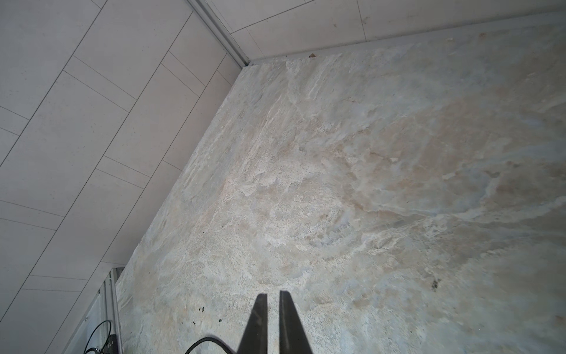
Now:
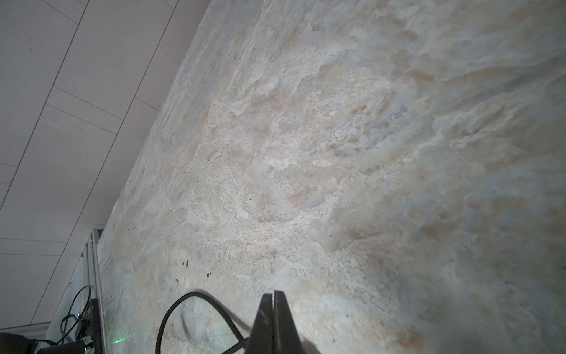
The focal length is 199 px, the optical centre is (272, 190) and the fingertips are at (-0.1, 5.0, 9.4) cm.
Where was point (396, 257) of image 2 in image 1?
[340, 318]
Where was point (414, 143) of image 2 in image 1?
[352, 247]
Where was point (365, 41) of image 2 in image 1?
[329, 170]
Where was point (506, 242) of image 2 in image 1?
[389, 315]
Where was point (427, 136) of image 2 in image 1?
[358, 244]
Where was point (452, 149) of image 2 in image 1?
[369, 255]
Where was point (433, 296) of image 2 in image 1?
[356, 344]
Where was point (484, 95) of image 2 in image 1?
[385, 226]
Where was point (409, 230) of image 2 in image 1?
[347, 302]
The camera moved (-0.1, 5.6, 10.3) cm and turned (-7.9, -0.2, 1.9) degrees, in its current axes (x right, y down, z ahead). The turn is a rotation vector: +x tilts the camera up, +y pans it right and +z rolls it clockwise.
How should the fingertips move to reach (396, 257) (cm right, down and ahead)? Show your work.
Match in image 1: (340, 318)
Lens distortion: small
With the camera's turn undone = (340, 318) rotated by (7.9, 0.2, -1.9) degrees = (339, 280)
Disparity in x = 339 − 396 = -57 px
Pixels from centre = 339 − 272 = 67 px
Depth = (focal length × move right − pixels from centre × move ahead) ÷ disparity = (199 × (-0.1) − 67 × 10.3) ÷ (-57) = (-19.9 − 690.1) ÷ (-57) = -710 ÷ (-57) = 12.5 cm
Right of the camera ≈ 7.8 cm
Down from the camera ≈ 3.9 cm
Offset = (right, down, depth) − fingertips = (7.8, 3.9, 12.5) − (-0.1, 5.0, 9.4) = (7.9, -1.1, 3.1) cm
Between the fingers? no
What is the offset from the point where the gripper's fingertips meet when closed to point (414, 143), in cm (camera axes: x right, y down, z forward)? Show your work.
Match in image 1: (352, 247)
Lens distortion: small, but non-square pixels can throw off triangulation
Estimated depth ≈ 13.4 cm
Right of the camera ≈ 9.6 cm
Down from the camera ≈ -2.9 cm
Offset = (right, down, depth) − fingertips = (9.6, -2.9, 13.4) − (-0.1, 5.0, 9.4) = (9.7, -7.9, 4.0) cm
Between the fingers? no
